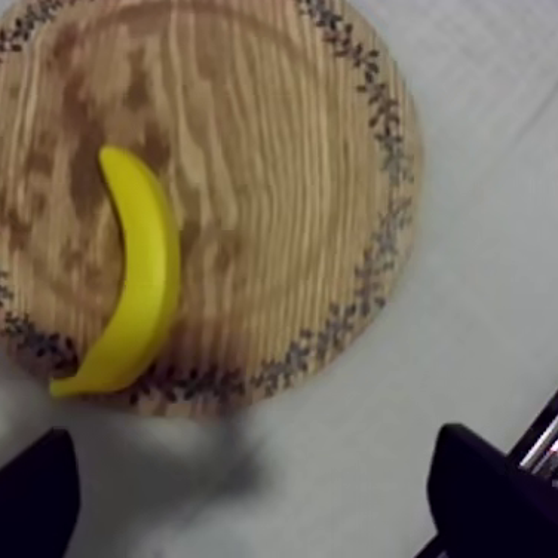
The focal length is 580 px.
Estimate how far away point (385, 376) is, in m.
0.372
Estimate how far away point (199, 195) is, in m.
0.368
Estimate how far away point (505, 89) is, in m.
0.373
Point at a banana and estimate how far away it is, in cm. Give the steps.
Location: (126, 348)
Opposite edges: (104, 392), (151, 173)
Apparent size = sqrt((151 - 104)**2 + (392 - 173)**2) = 224 px
True size ~ 14.2 cm
Distance from the camera = focal length * true size / apparent size = 580 * 14.2 / 224 = 36.8 cm
